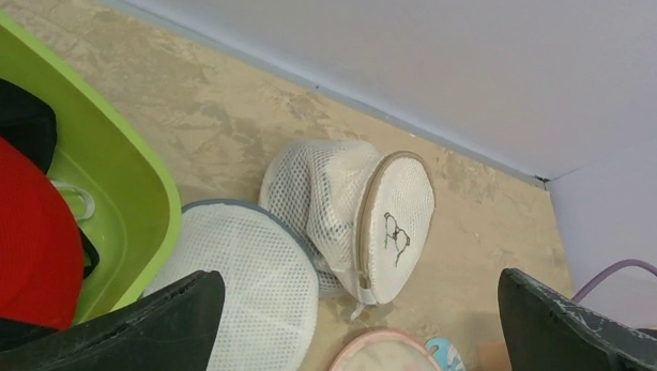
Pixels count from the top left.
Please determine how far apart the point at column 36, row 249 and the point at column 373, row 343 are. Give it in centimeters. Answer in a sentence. The distance of the point at column 36, row 249 from the point at column 373, row 343 is about 34 centimetres.
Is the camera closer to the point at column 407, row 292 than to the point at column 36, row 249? No.
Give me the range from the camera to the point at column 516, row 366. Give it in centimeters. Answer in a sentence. Measured from the camera, the point at column 516, row 366 is 12 centimetres away.
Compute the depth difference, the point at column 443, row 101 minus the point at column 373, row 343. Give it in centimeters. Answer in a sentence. Along the optical axis, the point at column 443, row 101 is offset behind the point at column 373, row 343 by 18 centimetres.
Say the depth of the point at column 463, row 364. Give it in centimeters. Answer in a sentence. Measured from the camera, the point at column 463, row 364 is 57 centimetres away.
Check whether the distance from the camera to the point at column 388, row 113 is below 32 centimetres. No.
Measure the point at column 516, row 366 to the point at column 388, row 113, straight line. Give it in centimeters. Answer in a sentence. The estimated distance from the point at column 388, row 113 to the point at column 516, row 366 is 59 centimetres.
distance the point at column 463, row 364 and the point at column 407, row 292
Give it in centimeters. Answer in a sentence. The segment joining the point at column 463, row 364 and the point at column 407, row 292 has a length of 12 centimetres.
